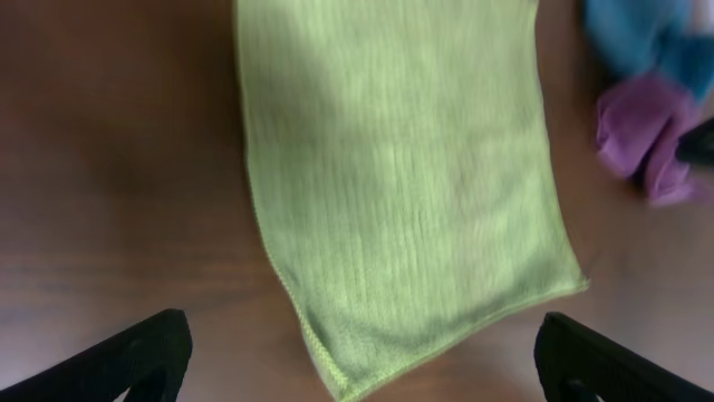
[request] Is the gripper currently to the right of the green cloth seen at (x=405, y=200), so that it must move left? Return a boolean.
[reply] False
[request] Project the fingertip-to-green cloth vector onto the approach axis: how long is it, in m?
[reply] Approximately 0.174 m
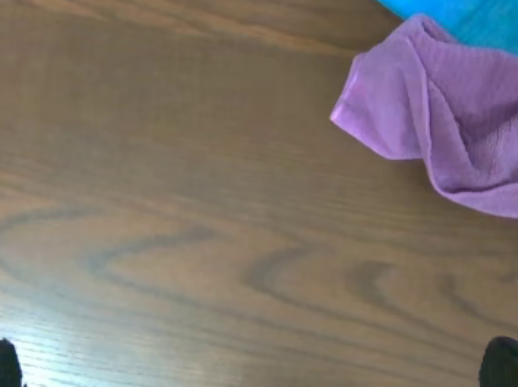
[request] Is the gripper currently to the right of the cloth seen at (x=509, y=122), so that it must move left? Return a boolean.
[reply] False
[request] Project the fingertip-to-cloth seen at (x=509, y=122) vector onto the approach axis: how long is it, in m?
[reply] Approximately 0.324 m
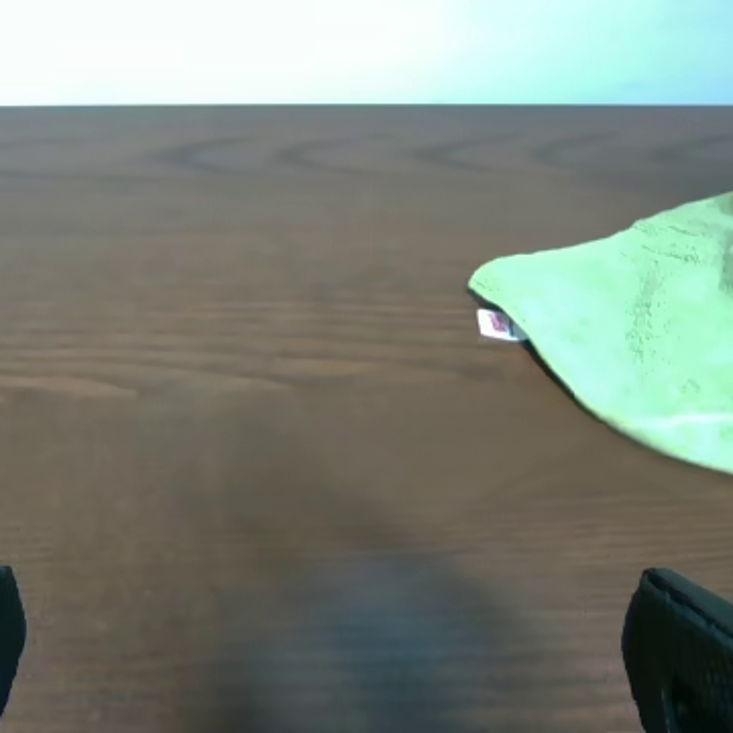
[request] Is the gripper currently to the right of the small white tag, so that it must move left? Return a boolean.
[reply] False
[request] Project the fingertip-to-small white tag vector onto the approach axis: how long is it, in m?
[reply] Approximately 0.271 m
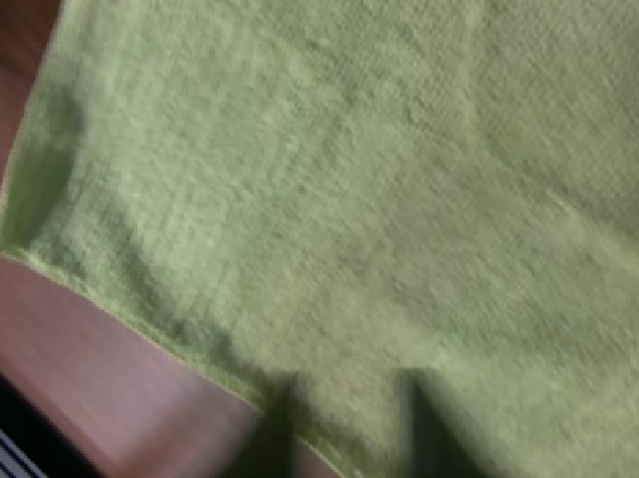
[request] Is the gripper currently to the right of the green cloth seen at (x=467, y=160), so that it must move left? Return a boolean.
[reply] False
[request] Project the fingertip-to-green cloth seen at (x=467, y=160) vector onto the approach axis: how long is it, in m?
[reply] Approximately 0.098 m
